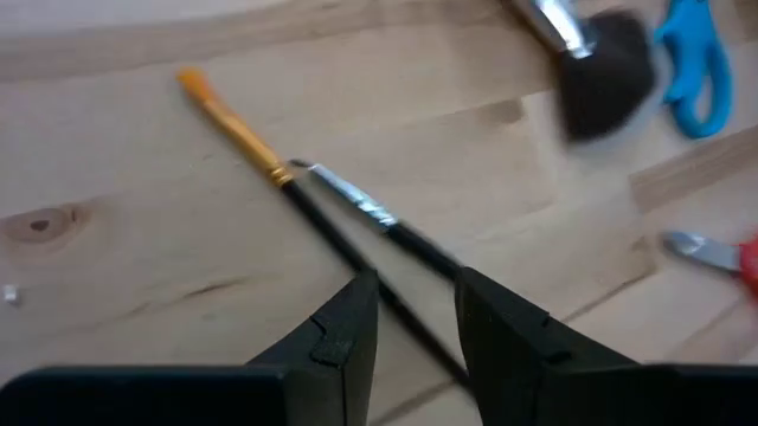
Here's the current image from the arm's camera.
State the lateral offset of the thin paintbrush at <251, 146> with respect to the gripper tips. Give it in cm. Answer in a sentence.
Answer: The side-to-side move that centers the gripper on the thin paintbrush at <251, 146> is 4.7cm to the left.
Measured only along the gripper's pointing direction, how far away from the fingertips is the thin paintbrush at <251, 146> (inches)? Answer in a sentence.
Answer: The along-axis distance from the fingertips to the thin paintbrush at <251, 146> works out to 0.5in.
